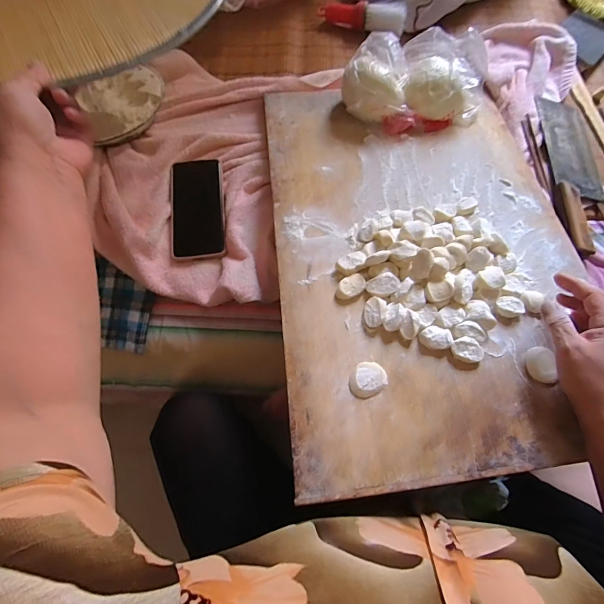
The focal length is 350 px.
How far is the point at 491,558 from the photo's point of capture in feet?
0.852

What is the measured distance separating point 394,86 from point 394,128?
0.182 ft

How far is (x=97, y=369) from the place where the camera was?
287mm

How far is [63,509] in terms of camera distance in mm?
182

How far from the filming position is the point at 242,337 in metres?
0.519

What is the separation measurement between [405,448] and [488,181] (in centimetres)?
39.7

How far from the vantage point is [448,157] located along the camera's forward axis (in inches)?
20.43

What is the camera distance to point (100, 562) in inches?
6.89

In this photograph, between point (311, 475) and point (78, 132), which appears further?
point (78, 132)

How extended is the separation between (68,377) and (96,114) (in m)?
0.459

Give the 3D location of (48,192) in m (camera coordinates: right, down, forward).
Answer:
(-0.197, -0.087, 0.298)

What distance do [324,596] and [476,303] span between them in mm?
311

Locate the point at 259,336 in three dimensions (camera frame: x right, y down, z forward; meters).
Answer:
(-0.059, 0.050, 0.518)

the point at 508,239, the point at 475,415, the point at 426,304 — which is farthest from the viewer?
the point at 508,239

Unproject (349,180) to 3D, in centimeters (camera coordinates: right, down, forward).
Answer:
(7.0, -17.3, 49.7)

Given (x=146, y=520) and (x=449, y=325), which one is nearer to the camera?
(x=449, y=325)

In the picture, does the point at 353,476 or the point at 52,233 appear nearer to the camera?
the point at 52,233

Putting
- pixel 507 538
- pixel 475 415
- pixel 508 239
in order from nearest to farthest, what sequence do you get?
pixel 507 538, pixel 475 415, pixel 508 239

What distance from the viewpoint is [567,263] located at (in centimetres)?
42.7

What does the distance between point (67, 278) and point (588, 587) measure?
17.61 inches

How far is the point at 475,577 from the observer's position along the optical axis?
24.5cm

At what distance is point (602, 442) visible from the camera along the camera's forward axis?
29.9 cm

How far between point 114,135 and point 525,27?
29.95 inches
